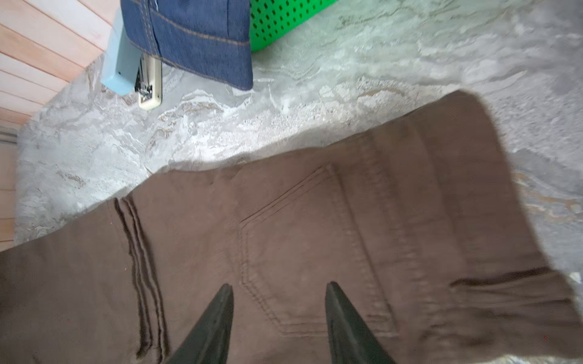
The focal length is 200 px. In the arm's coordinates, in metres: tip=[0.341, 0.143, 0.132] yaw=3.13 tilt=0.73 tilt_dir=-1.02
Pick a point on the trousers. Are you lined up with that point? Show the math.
Trousers: at (315, 220)
Where the gripper would land, going straight down: (321, 252)
Gap right in the picture ≈ -0.004 m
Gap up in the picture ≈ 0.026 m
Picture right, in the arm's axes = (cos(yaw), sin(yaw)) = (cos(3.13), sin(3.13)) = (-1.000, 0.012)
Picture up, in the arm's axes = (-sin(yaw), cos(yaw)) = (-0.012, -1.000)
Move = gap right * picture right + gap up * picture up = -0.004 * (-1.000, 0.012) + 0.026 * (-0.012, -1.000) = (0.004, -0.026) m
New position = tip + move = (0.341, 0.143) + (0.004, -0.026) = (0.345, 0.117) m
Length of the move = sqrt(0.004^2 + (-0.026)^2) = 0.026 m
Lined up (within 0.02 m)? 0.026 >= 0.02, so no
